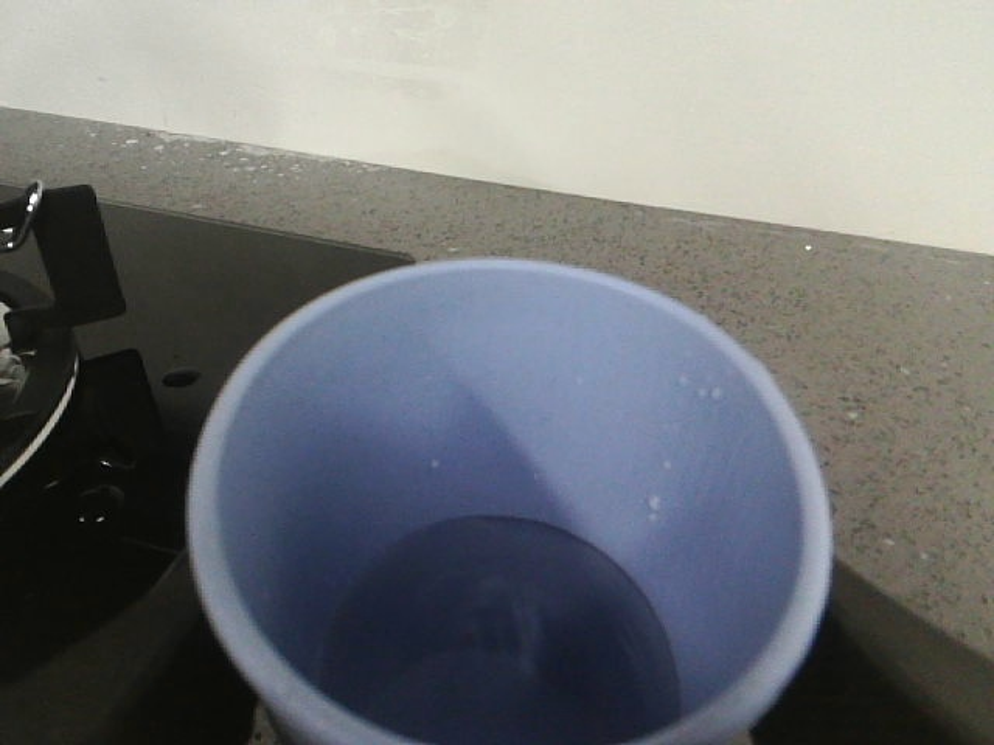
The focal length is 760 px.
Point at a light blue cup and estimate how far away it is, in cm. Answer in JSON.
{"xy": [553, 395], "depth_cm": 11.8}
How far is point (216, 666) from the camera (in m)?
0.081
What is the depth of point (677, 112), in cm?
37.1
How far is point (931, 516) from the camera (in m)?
0.239
